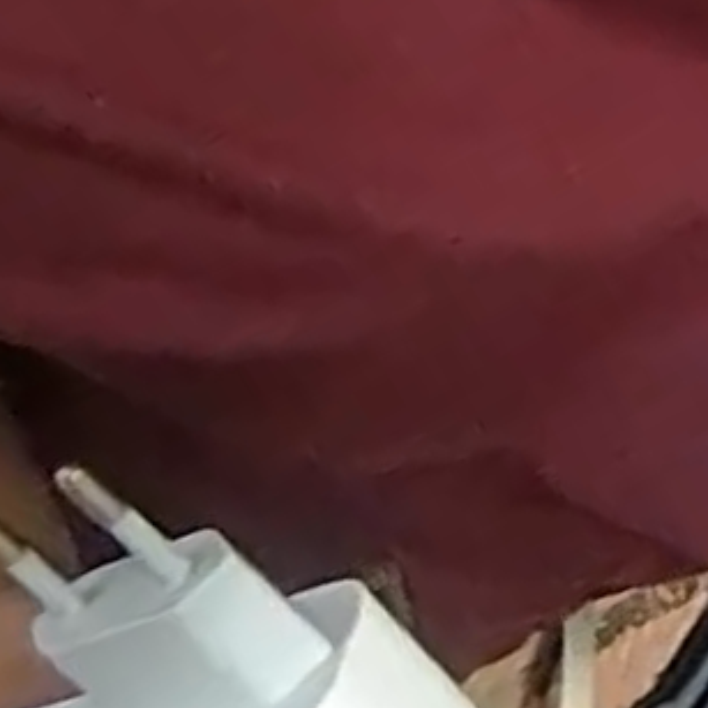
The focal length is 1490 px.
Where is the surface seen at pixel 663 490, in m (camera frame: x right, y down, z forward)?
(0.067, 0.030, 0.319)

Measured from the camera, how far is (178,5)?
196mm

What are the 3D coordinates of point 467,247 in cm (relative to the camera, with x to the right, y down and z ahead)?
(1.6, -1.5, 21.2)

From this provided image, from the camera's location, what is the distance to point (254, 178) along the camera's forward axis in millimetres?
202

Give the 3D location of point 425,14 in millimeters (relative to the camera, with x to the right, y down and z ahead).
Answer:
(10, -45, 201)

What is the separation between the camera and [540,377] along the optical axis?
244 millimetres

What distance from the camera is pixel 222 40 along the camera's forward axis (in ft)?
0.648

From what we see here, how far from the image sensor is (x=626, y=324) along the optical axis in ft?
0.795

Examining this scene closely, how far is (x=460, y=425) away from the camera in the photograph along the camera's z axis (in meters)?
0.245

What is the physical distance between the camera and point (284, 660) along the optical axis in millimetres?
176

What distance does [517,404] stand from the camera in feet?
0.815

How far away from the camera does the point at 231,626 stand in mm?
175
